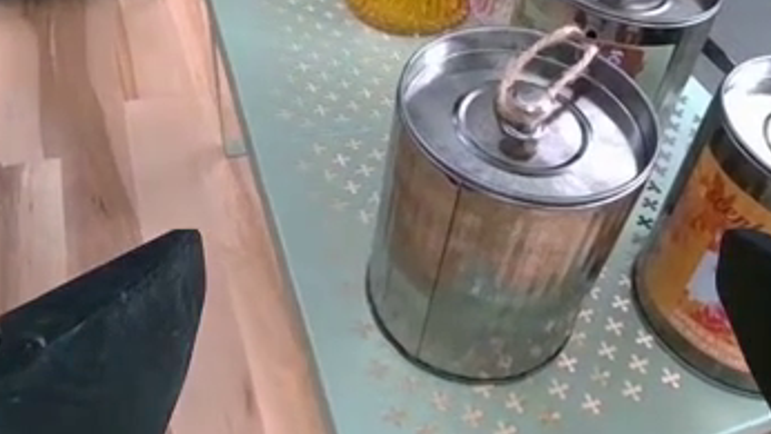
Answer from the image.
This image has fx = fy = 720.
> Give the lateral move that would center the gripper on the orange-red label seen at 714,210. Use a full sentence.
Relative to the jaws, the side-to-side position of the orange-red label seen at 714,210 is 83 millimeters right.
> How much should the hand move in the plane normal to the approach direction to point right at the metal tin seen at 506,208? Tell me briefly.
Move 14 millimeters right and 26 millimeters down.
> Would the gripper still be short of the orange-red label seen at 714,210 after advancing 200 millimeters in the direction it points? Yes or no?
no
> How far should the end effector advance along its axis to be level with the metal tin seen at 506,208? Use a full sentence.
The forward offset of the metal tin seen at 506,208 from the gripper's fingertips along the approach axis is 69 millimeters.
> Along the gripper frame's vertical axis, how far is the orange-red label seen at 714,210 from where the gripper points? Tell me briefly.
It's 44 millimeters down in the gripper's frame.
